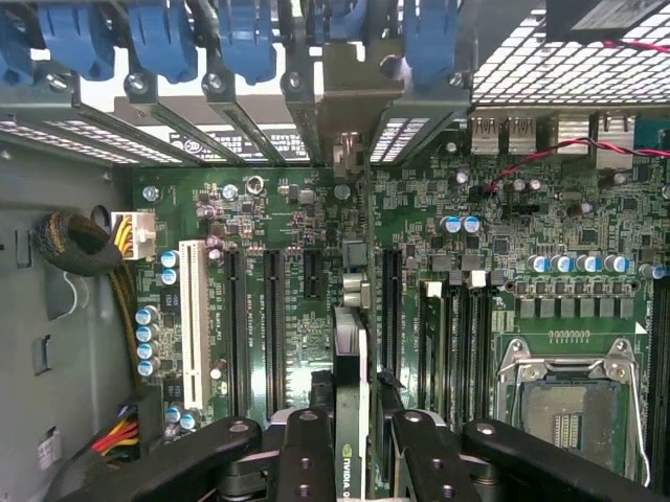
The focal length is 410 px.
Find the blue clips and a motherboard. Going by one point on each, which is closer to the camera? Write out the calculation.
Blue clips: pixel (162, 36), depth ≈ 8.9 cm
Motherboard: pixel (283, 210), depth ≈ 21.6 cm
Comparison: 8.9 < 21.6
Answer: blue clips
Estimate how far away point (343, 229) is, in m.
0.22
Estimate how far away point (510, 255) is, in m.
0.22
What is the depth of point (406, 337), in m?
0.22
